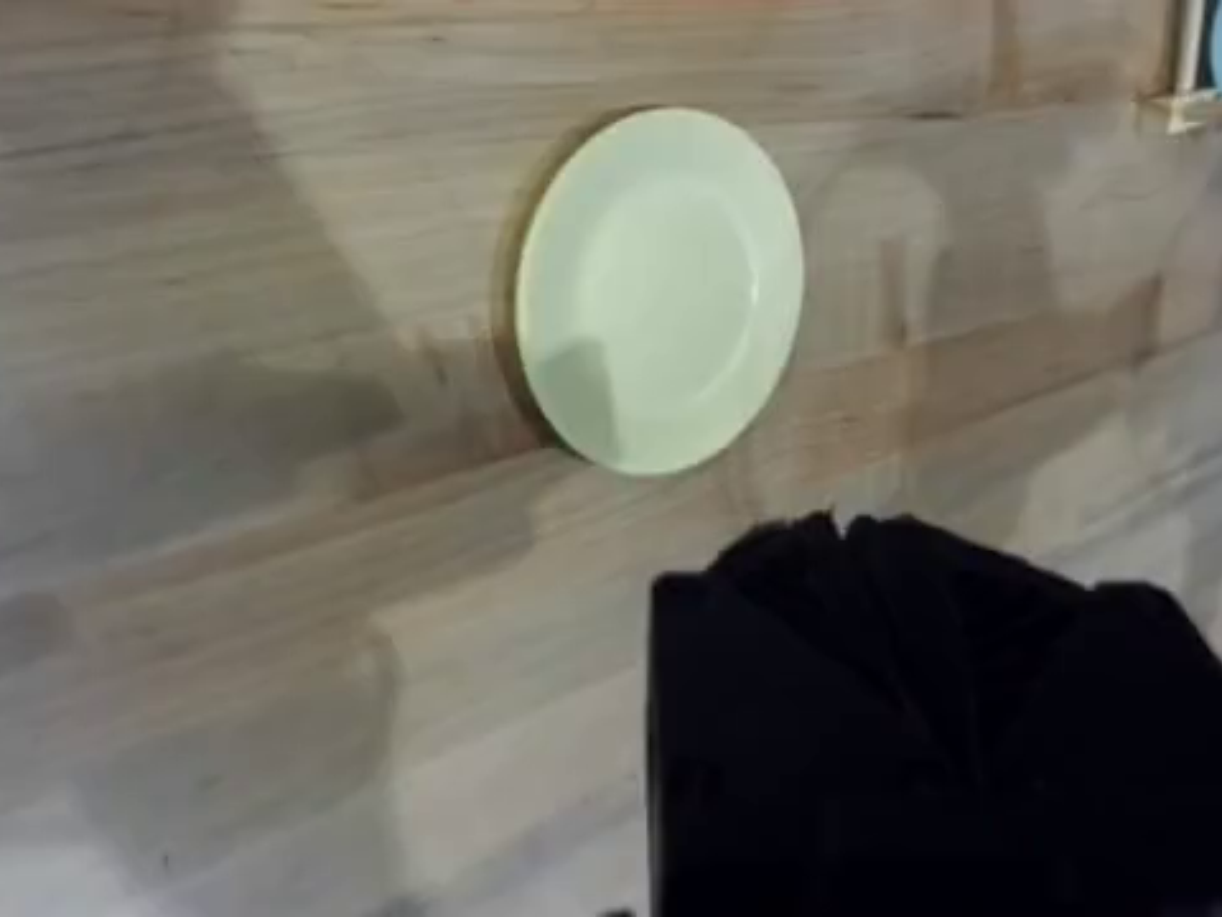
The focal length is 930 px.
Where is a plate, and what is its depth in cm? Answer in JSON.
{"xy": [663, 268], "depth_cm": 29.8}
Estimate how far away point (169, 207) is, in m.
0.21
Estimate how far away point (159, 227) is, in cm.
21.3
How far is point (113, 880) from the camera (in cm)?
24.3
